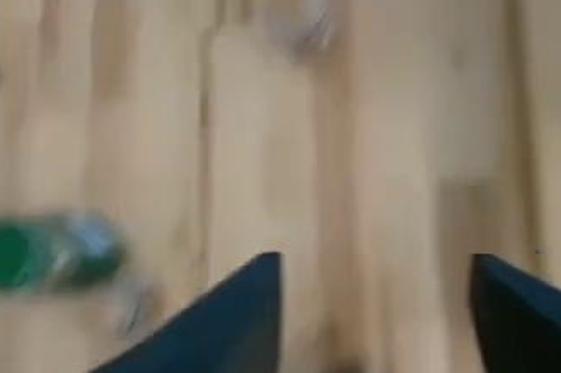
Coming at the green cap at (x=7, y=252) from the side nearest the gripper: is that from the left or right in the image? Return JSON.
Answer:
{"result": "right"}
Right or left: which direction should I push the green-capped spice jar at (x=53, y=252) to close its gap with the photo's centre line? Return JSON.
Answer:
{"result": "right"}
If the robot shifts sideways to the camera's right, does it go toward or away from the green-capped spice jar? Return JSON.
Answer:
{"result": "away from"}
